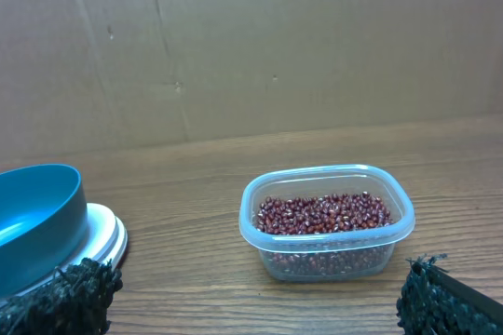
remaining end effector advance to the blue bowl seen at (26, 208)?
23.6 centimeters ahead.
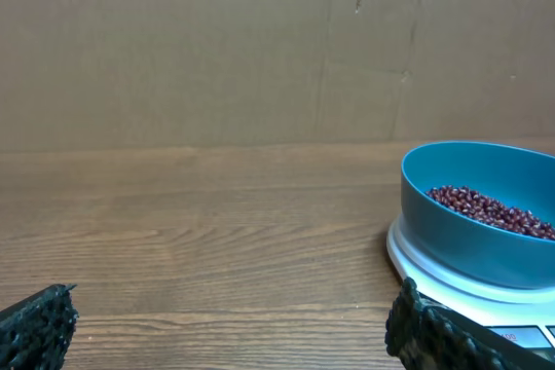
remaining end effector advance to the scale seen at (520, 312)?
12.0 centimeters ahead.
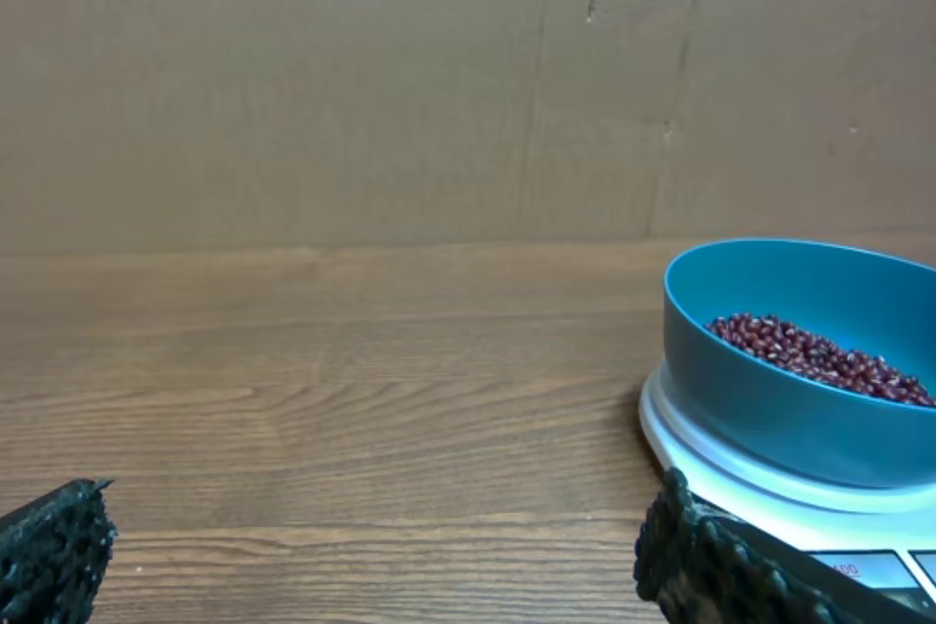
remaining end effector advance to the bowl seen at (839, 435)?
11.8 centimeters ahead.
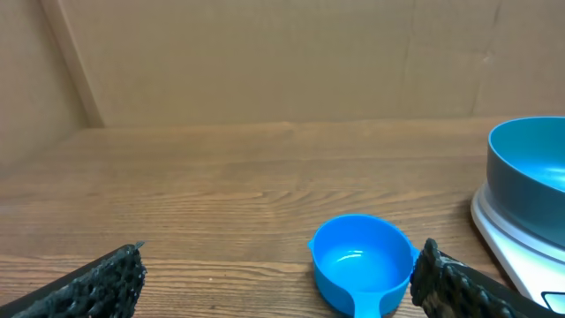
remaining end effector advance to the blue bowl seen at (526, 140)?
22.8 centimeters ahead.
